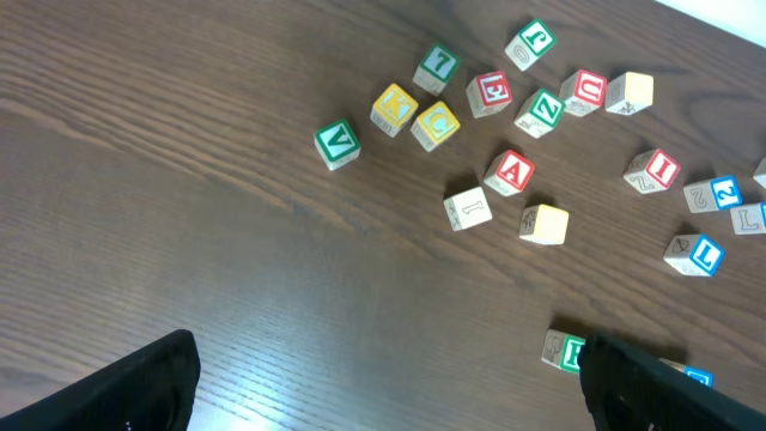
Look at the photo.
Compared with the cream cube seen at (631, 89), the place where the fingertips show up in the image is lower.
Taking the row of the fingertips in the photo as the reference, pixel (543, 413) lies below it.
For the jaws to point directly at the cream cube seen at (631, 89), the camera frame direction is up.
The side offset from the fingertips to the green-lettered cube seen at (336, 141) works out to 4 centimeters left.
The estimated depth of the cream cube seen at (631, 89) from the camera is 38 centimeters.
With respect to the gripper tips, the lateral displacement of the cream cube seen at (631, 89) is 24 centimeters right.
